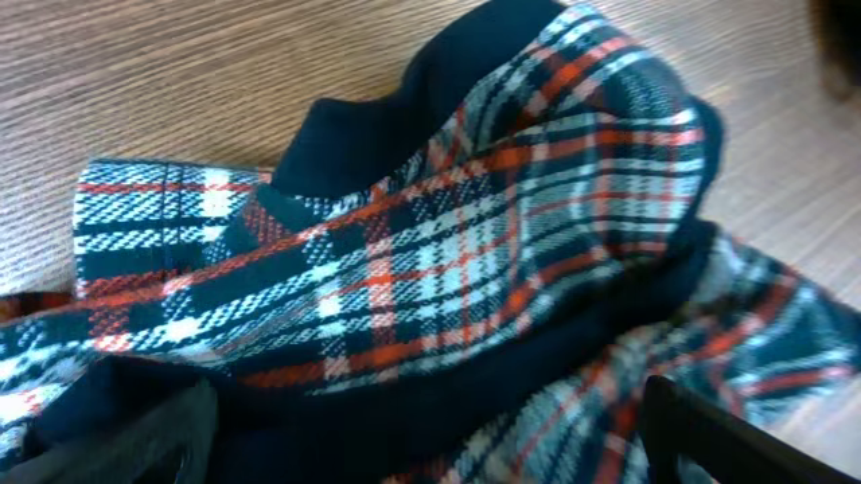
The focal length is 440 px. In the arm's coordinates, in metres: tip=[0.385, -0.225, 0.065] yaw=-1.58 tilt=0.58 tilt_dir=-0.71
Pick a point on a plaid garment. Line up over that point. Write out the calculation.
Plaid garment: at (371, 284)
Going straight down, the gripper lands at: (388, 362)
Error right in the image ≈ -0.003 m
Error up in the image ≈ 0.021 m
Image right, in the arm's axes = (cos(yaw), sin(yaw)) = (cos(-1.58), sin(-1.58)) = (-0.009, -1.000)
Image up, in the arm's axes = (-sin(yaw), cos(yaw)) = (1.000, -0.009)
Move = error right × image right + error up × image up = -0.003 × (-0.009, -1.000) + 0.021 × (1.000, -0.009) = (0.021, 0.003) m
Target = tip + move = (0.385, -0.225) + (0.021, 0.003) = (0.406, -0.222) m
Length of the move = √(0.021² + 0.003²) = 0.021 m
Lined up to begin with (within 0.02 m)? 0.021 ≥ 0.02, so no
